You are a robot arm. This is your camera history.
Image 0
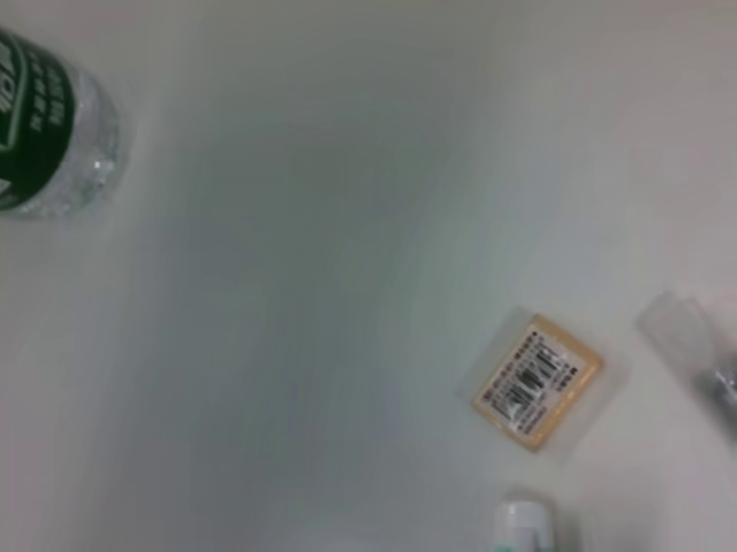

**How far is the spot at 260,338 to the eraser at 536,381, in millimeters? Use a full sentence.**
The distance from the spot at 260,338 to the eraser at 536,381 is 91mm.

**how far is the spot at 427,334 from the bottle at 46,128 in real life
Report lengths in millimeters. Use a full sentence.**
In the real scene, the bottle at 46,128 and the spot at 427,334 are separated by 135mm, point to point.

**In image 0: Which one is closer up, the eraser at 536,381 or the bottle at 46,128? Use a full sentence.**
Of the eraser at 536,381 and the bottle at 46,128, nearest the camera position is the eraser.

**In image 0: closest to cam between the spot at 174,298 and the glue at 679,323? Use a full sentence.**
The spot at 174,298 and the glue at 679,323 differ in depth, and the closer of them is the glue at 679,323.

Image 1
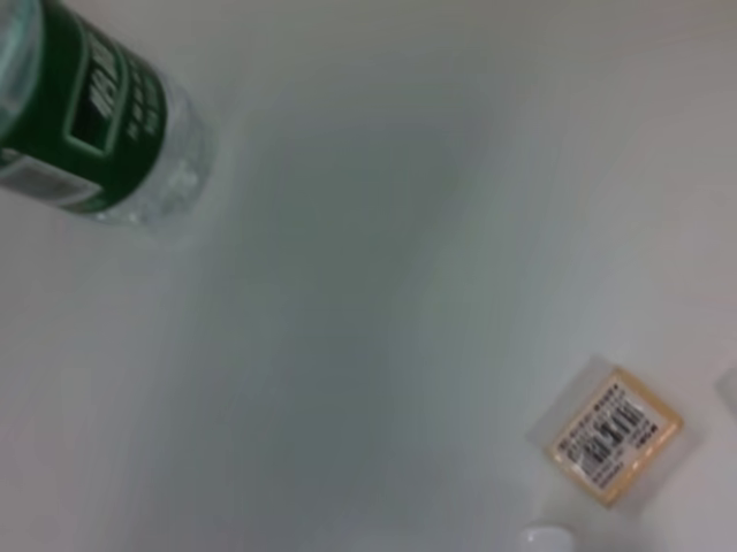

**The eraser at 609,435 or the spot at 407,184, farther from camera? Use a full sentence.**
When the eraser at 609,435 and the spot at 407,184 are compared by camera distance, the farther is the spot at 407,184.

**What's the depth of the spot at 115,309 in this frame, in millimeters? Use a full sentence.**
In this image, the depth of the spot at 115,309 is roughly 264mm.

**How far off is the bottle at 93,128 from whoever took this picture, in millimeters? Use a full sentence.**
Relative to the camera, the bottle at 93,128 sits at a depth of 207mm.

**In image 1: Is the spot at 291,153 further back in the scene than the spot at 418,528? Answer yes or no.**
yes

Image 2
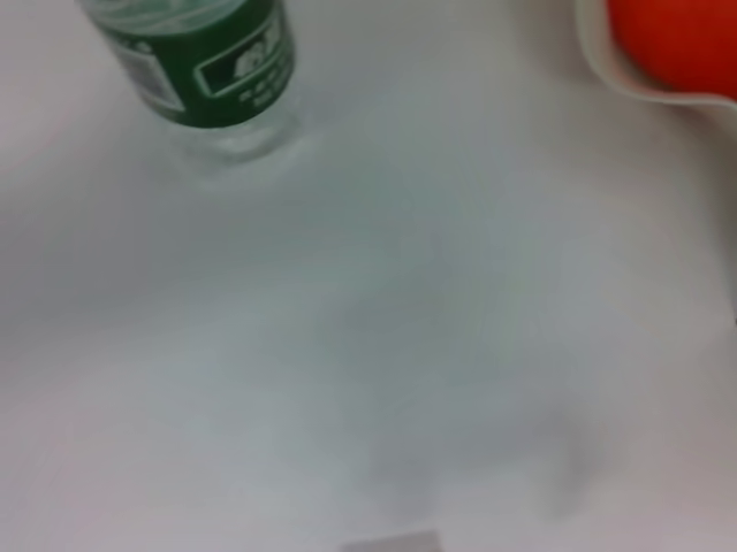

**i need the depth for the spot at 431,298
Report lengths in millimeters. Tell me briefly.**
The spot at 431,298 appears at a camera distance of 254mm.

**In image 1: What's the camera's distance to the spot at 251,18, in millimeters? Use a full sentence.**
Seen from the camera, the spot at 251,18 lies at a depth of 263mm.

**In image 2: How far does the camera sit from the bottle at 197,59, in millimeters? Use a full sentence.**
In camera coordinates, the bottle at 197,59 has a depth of 205mm.

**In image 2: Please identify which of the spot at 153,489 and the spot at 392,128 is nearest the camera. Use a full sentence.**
Comparing how far the spot at 153,489 and the spot at 392,128 are from the camera, the nearer is the spot at 153,489.

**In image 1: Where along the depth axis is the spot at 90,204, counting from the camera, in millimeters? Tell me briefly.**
The depth of the spot at 90,204 is 230mm.

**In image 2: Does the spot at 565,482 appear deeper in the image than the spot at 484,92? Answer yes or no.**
no

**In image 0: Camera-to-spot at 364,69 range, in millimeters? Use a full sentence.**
The image puts the spot at 364,69 at a depth of 229mm.

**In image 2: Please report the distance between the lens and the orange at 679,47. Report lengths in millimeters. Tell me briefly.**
The camera is separated from the orange at 679,47 by 245mm.

